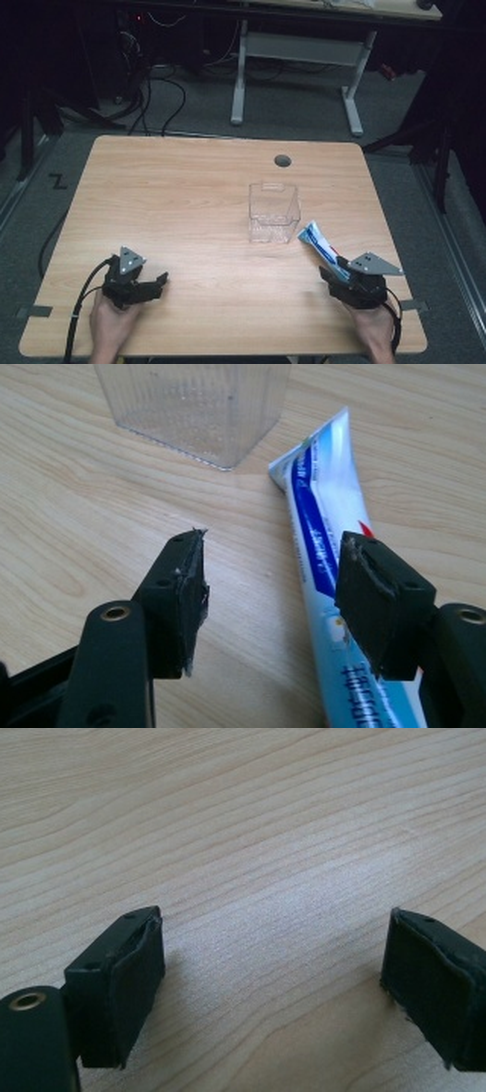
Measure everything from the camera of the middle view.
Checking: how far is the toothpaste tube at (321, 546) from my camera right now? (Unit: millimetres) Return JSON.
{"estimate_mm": 136}
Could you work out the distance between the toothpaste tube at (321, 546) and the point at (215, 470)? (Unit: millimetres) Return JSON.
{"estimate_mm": 104}
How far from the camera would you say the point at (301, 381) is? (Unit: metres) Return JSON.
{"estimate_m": 0.285}
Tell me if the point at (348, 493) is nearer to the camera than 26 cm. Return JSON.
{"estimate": true}
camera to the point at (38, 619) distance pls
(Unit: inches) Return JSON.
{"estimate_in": 6.0}
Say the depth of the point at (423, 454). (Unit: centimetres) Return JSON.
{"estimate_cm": 23.2}
